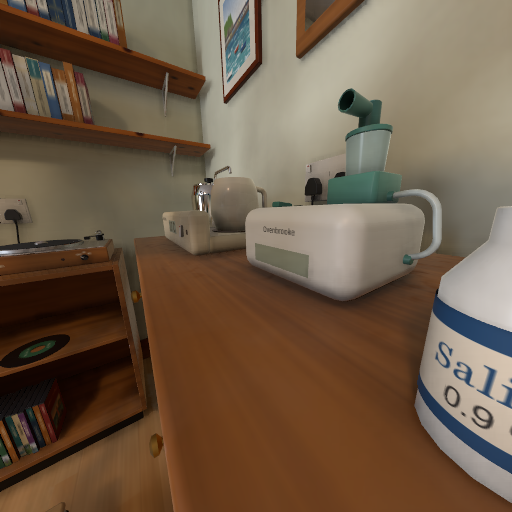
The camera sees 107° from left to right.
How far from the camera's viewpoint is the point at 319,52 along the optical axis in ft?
1.586

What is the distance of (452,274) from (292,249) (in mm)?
129

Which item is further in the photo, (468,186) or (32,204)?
(32,204)

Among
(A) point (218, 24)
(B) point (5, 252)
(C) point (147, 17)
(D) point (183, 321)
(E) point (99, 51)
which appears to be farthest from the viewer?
(C) point (147, 17)

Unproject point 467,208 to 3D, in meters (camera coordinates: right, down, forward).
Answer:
(0.347, -0.078, 0.311)

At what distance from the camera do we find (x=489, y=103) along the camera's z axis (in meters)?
0.278

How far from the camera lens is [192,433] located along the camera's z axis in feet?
0.235

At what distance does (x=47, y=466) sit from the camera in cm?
72.1

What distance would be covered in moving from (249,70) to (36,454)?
162.0cm

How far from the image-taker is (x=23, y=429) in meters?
0.672

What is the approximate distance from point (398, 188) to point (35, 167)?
1.365m

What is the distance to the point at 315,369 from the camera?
0.324 ft

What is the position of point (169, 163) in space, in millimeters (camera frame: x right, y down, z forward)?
(-521, -557, 1142)

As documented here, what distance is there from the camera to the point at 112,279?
1.059 m

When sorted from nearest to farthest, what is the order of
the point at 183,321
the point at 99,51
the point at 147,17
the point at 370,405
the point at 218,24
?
the point at 370,405
the point at 183,321
the point at 99,51
the point at 218,24
the point at 147,17

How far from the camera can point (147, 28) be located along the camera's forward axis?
3.213 ft

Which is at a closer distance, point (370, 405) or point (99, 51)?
point (370, 405)

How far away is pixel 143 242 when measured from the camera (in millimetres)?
554

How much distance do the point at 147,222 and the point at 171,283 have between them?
42.83 inches

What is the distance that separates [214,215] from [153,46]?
1249 millimetres

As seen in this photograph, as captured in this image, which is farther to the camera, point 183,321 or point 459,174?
point 459,174

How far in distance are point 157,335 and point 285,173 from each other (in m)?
0.640

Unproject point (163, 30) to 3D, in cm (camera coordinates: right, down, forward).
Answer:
(-49.6, -120.8, 101.6)
